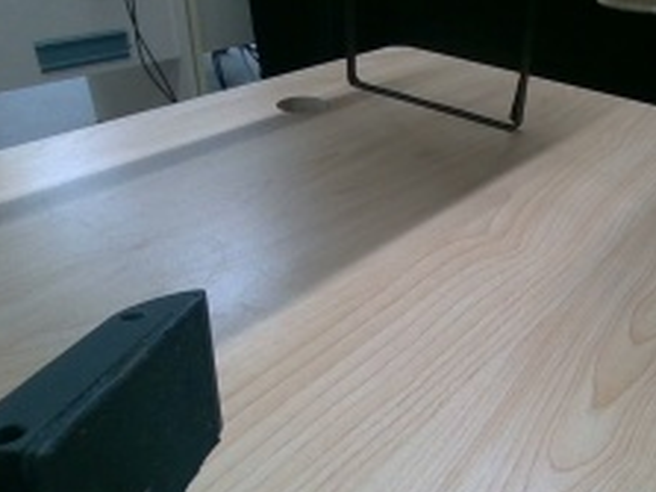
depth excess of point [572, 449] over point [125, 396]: 8.3in
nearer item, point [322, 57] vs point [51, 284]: point [51, 284]
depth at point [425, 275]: 16.5in
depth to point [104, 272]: 17.2in
